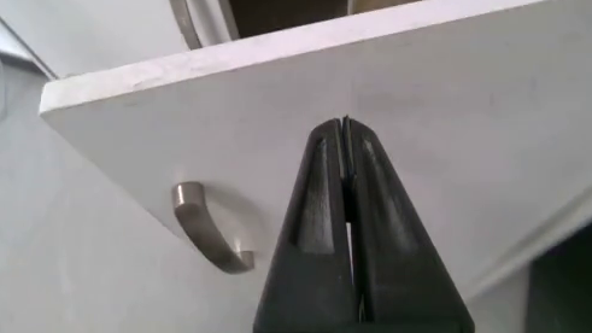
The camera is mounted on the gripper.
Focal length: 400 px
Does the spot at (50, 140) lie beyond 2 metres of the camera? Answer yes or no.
no
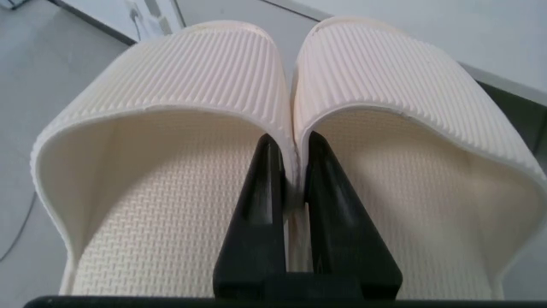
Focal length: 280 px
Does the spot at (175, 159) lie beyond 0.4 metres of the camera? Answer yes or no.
no
